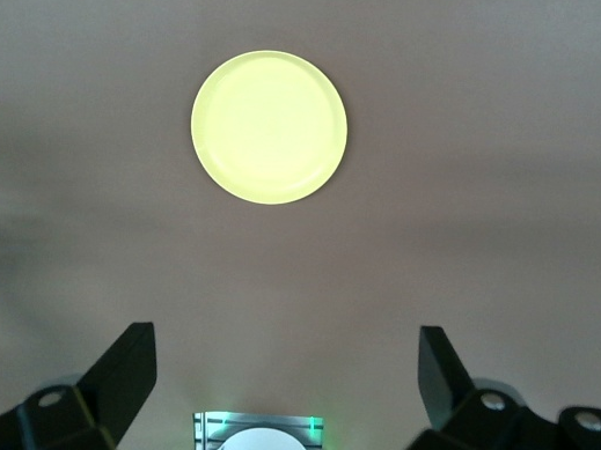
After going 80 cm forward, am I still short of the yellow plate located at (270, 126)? no
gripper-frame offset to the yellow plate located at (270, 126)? 4.7 cm to the left; 7.3 cm up; 39.1 cm forward
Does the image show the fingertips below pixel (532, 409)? no
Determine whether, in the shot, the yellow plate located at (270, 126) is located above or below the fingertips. above
